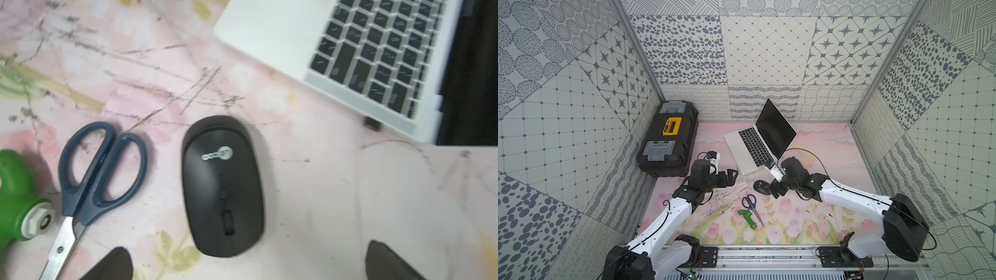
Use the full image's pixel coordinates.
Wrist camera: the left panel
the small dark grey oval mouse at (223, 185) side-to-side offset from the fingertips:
left: 2 centimetres
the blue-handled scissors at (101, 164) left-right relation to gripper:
left
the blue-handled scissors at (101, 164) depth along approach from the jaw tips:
10 centimetres
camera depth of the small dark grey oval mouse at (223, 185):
18 centimetres
